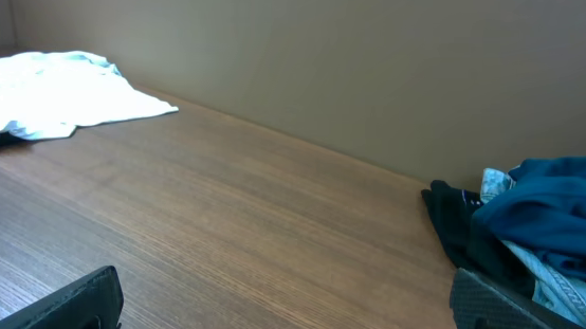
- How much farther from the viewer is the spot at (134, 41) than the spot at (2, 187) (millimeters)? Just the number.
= 352
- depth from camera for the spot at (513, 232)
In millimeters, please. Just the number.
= 362
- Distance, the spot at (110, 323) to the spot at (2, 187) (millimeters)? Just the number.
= 403
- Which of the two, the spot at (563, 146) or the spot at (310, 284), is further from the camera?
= spot at (563, 146)
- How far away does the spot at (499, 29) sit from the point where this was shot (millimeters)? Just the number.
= 475
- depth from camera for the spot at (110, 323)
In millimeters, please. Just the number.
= 90
